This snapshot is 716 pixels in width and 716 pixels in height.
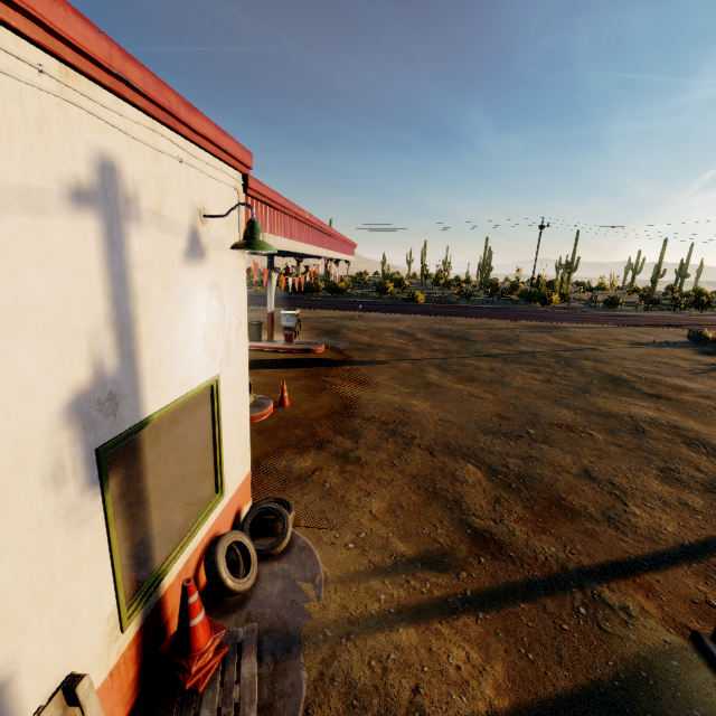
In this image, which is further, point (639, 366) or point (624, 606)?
point (639, 366)

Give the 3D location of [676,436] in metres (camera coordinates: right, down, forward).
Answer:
(7.87, 1.95, 8.85)

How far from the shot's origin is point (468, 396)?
1118 cm

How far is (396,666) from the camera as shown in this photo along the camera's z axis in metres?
3.51

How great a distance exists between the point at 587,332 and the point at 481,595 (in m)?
22.3

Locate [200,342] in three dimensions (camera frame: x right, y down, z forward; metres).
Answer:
(-1.60, -0.15, 3.64)

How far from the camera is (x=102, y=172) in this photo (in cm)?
227

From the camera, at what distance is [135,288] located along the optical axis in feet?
8.70

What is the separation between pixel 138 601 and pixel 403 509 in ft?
12.8

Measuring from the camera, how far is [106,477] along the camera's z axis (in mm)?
2477

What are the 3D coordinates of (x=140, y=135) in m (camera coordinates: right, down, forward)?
(-1.57, -1.60, 2.58)

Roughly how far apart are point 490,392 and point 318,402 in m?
5.67

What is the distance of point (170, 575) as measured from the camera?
3.42 metres

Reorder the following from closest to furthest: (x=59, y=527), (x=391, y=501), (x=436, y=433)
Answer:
(x=59, y=527) → (x=391, y=501) → (x=436, y=433)

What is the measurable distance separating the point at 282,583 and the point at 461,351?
14.0m

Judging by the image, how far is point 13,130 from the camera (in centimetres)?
174

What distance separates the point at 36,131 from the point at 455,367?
13.6 meters

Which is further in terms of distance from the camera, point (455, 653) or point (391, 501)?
point (391, 501)

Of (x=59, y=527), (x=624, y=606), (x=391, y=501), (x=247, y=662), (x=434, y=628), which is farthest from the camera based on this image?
(x=391, y=501)

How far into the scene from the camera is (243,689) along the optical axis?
316 cm

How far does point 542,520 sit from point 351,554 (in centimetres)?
318

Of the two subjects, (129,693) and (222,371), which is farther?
(222,371)

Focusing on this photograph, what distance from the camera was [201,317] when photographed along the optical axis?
362cm
